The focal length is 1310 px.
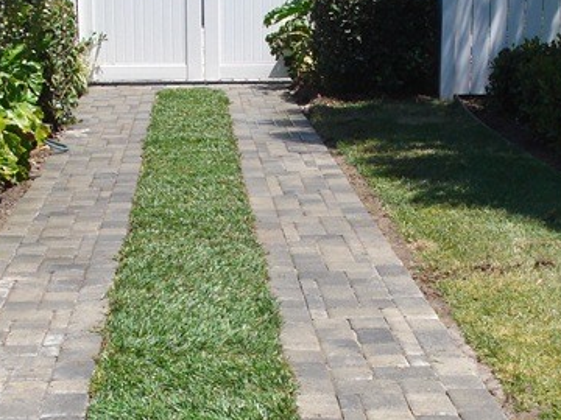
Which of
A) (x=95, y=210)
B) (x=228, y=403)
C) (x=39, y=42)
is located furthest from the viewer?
(x=39, y=42)

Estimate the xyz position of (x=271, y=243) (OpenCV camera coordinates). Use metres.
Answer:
(-0.05, 0.20, 7.73)

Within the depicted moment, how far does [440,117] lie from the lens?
12.5 m

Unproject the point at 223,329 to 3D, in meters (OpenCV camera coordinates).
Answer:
(-0.26, 0.54, 5.95)

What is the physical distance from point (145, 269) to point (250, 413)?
220cm

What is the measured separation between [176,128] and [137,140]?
587 mm

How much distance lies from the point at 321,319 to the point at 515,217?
242cm

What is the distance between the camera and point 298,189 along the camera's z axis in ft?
30.8

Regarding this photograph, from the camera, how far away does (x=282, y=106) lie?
1381cm

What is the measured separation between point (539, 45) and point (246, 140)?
3.05 metres

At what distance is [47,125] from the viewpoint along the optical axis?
11.7 metres

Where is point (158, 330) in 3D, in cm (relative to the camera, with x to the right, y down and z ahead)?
(-55, 55, 592)

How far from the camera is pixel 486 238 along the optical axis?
7665 mm

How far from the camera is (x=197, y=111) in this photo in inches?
518

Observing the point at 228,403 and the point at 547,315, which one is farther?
the point at 547,315

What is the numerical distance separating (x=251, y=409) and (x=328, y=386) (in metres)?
0.48

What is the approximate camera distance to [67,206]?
886 cm

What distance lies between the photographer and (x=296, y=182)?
962 centimetres

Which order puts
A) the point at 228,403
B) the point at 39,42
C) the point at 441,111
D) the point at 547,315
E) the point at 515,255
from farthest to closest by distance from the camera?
the point at 441,111
the point at 39,42
the point at 515,255
the point at 547,315
the point at 228,403

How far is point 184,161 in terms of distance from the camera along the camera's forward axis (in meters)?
10.4

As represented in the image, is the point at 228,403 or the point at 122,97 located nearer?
the point at 228,403

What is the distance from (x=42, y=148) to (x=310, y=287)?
483 cm
